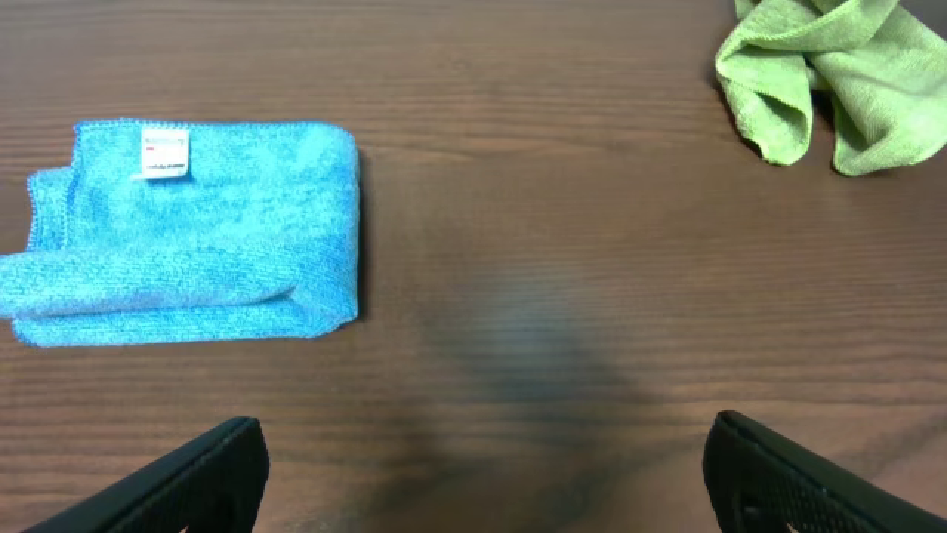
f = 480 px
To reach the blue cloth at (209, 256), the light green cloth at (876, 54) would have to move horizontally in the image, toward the left.
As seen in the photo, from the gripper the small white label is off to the left.
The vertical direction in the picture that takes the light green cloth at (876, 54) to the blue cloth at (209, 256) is down.
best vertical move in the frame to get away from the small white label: down
